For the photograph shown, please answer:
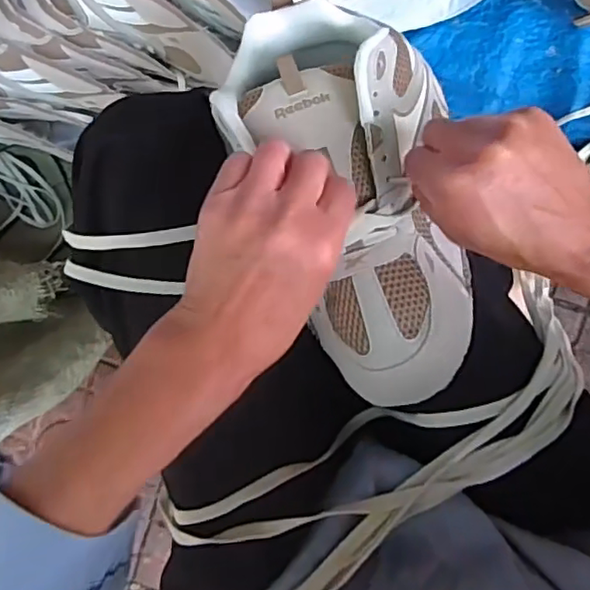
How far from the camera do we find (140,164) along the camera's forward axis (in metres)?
0.345

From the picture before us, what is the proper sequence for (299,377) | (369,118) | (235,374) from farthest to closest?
(299,377)
(369,118)
(235,374)

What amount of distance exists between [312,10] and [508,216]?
0.602 ft

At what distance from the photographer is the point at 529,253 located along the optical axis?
280 mm

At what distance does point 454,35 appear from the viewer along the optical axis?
0.652 meters

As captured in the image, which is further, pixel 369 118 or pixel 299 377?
pixel 299 377

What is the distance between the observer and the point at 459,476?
1.223 feet

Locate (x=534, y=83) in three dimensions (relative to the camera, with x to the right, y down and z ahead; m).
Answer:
(0.277, -0.248, 0.657)

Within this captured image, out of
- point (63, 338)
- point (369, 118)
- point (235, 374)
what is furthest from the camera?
point (63, 338)

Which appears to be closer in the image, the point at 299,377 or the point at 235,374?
the point at 235,374

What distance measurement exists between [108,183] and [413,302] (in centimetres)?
19.2

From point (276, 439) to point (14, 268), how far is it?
0.335 meters

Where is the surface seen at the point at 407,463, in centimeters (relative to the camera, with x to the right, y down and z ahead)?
(6.7, 9.5, 38.9)

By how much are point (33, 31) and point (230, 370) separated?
470 millimetres

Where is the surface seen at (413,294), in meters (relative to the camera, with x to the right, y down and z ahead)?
(0.067, -0.004, 0.347)

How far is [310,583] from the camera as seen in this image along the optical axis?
1.287ft

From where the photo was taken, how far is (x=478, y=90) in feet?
2.182

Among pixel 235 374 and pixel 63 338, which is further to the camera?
pixel 63 338

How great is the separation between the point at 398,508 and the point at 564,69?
0.521 metres

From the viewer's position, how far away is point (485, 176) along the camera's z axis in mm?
265

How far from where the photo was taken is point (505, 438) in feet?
1.205

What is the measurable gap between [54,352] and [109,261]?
347mm

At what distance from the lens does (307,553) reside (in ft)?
1.303
